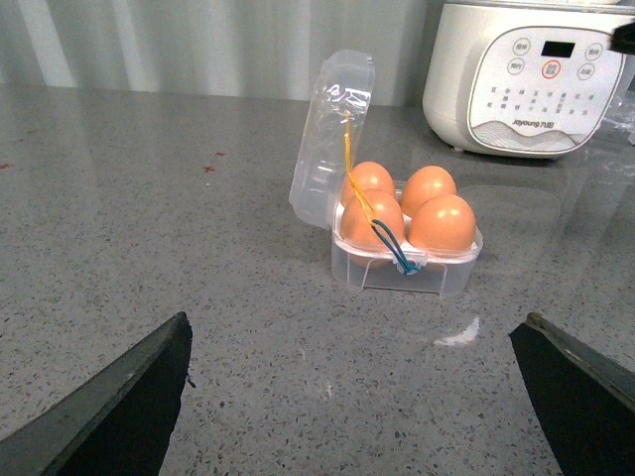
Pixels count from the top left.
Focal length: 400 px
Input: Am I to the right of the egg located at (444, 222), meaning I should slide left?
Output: no
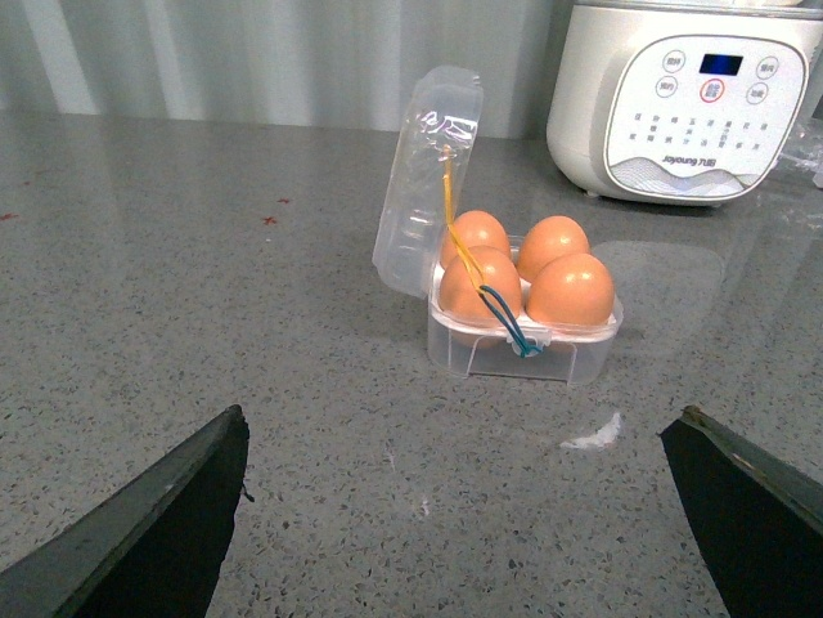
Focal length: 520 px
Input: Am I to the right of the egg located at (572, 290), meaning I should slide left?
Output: no
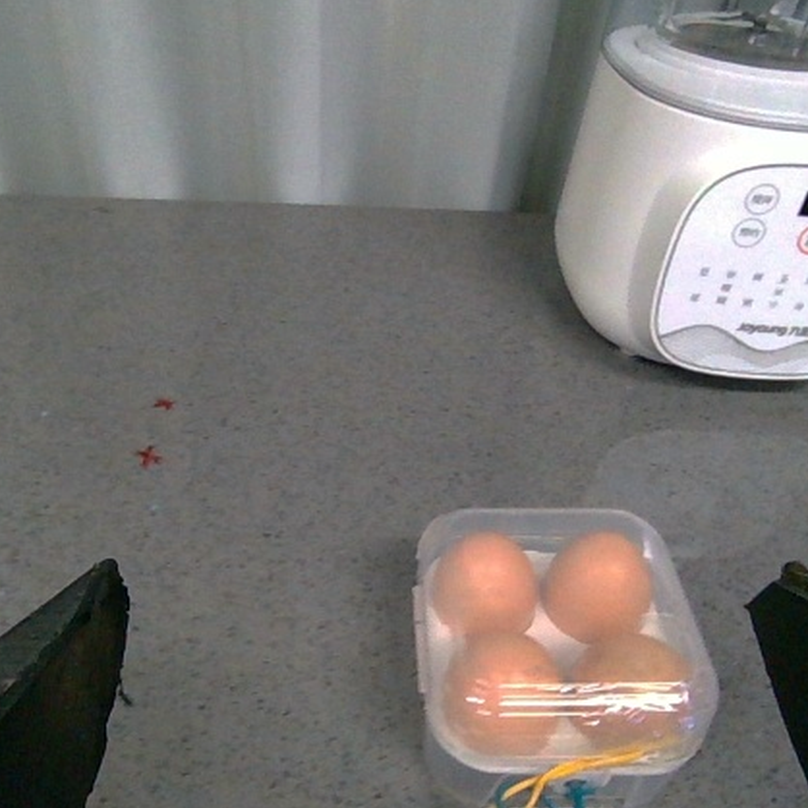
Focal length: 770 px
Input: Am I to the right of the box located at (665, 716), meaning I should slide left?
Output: no
